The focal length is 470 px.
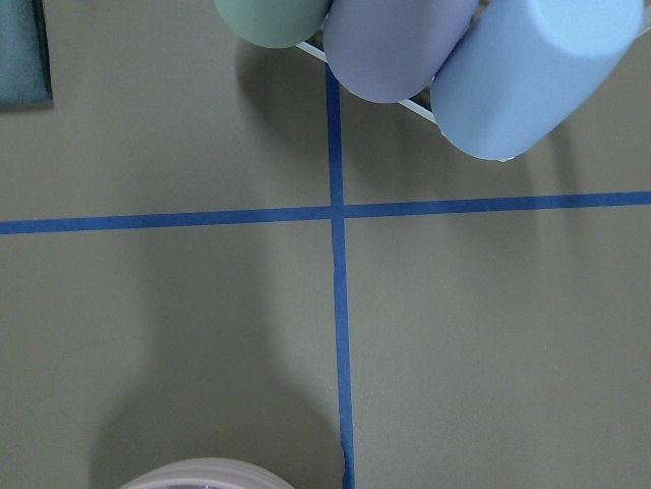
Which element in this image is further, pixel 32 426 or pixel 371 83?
pixel 32 426

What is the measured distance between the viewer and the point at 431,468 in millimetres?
367

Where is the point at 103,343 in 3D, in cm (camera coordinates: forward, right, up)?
(36.9, -17.5, -7.9)

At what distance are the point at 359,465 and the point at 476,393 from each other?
4.21 inches

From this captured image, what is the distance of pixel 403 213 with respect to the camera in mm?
362

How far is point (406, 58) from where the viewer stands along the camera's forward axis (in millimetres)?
256

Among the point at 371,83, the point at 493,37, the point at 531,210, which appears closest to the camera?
the point at 493,37

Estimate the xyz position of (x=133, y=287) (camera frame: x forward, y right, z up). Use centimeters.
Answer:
(36.7, -15.1, -3.5)

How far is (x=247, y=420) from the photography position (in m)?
0.368

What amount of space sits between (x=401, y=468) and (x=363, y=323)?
4.62 inches

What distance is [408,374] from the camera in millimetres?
366

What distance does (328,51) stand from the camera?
0.290 meters

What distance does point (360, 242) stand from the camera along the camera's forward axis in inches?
14.31

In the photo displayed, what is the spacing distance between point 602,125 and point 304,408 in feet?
1.035

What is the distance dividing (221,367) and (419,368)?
15.5 centimetres

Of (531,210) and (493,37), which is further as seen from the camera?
(531,210)

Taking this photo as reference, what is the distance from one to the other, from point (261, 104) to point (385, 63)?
129mm

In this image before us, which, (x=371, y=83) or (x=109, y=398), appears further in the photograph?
(x=109, y=398)

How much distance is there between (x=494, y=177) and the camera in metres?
0.360

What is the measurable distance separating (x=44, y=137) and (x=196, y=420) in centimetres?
25.1

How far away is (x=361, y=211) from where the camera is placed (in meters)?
0.363

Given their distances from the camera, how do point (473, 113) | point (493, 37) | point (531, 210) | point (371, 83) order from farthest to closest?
point (531, 210) → point (371, 83) → point (473, 113) → point (493, 37)

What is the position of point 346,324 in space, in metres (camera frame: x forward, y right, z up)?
(0.365, 0.015, -0.063)
